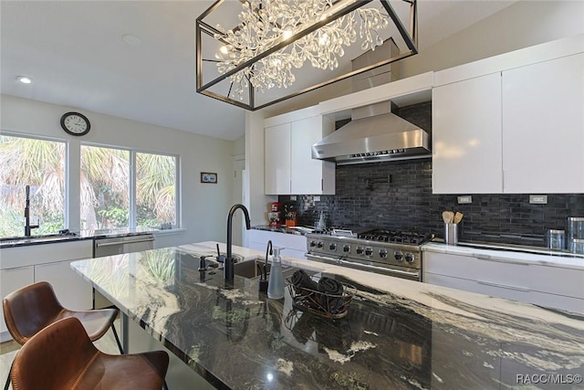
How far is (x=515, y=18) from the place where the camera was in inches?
95.7

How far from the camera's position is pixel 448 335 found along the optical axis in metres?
0.85

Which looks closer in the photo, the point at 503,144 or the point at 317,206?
the point at 503,144

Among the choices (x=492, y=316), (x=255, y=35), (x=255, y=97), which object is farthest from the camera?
(x=255, y=97)

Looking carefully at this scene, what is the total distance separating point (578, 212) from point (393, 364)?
253 centimetres

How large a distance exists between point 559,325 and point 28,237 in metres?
4.29

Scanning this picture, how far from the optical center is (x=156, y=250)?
2252 mm

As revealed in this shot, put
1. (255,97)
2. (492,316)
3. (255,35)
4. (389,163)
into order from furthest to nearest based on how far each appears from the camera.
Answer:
(255,97) > (389,163) > (255,35) > (492,316)

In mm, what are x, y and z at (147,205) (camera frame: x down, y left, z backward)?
(175, 2313, -4180)

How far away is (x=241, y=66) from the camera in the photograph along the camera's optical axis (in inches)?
53.3

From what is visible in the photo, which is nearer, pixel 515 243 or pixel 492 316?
pixel 492 316

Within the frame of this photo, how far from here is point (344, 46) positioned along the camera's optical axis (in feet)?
9.48

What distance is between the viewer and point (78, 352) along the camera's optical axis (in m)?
1.04

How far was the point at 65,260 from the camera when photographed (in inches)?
109

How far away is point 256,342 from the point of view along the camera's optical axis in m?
0.83

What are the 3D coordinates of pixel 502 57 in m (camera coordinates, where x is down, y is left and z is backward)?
(-1.16, -1.77, -2.21)

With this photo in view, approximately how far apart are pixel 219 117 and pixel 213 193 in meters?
1.46

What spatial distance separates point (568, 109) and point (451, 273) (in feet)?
4.96

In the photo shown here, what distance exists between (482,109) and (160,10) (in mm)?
2884

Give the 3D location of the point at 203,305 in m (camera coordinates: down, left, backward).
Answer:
(0.48, 0.38, -1.13)

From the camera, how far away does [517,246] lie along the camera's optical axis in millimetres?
2285

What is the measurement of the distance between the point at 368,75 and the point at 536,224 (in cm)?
220

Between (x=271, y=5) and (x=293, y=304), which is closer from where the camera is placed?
(x=293, y=304)
